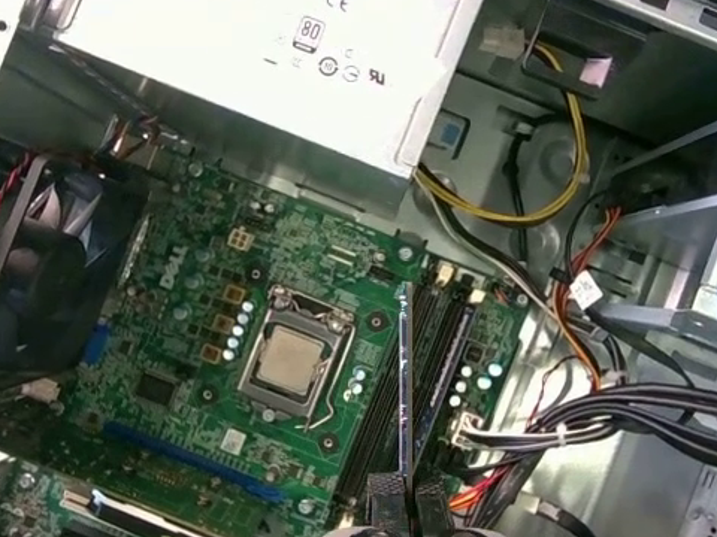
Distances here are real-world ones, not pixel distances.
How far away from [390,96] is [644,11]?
89mm

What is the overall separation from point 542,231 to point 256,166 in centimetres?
17.2

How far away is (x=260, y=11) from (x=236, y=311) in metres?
0.18

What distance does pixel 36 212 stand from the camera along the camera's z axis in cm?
22.1

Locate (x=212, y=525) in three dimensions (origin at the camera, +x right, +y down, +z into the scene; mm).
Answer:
(-68, 120, 277)

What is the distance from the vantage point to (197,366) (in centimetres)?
34.3

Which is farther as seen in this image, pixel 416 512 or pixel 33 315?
pixel 33 315

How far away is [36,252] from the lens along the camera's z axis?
230 mm

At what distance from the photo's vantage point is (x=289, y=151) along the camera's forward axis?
248 millimetres

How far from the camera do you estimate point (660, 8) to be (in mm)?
193

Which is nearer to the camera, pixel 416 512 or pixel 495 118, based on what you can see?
pixel 416 512

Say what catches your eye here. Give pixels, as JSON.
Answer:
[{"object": "ram", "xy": [405, 381]}]

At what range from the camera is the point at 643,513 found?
35.5 cm

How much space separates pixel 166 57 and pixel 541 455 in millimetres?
240

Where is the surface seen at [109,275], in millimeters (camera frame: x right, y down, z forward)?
(-123, 3, 296)

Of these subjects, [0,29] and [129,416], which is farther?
[129,416]

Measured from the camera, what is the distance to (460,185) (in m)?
0.35

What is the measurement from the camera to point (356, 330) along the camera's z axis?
341 mm
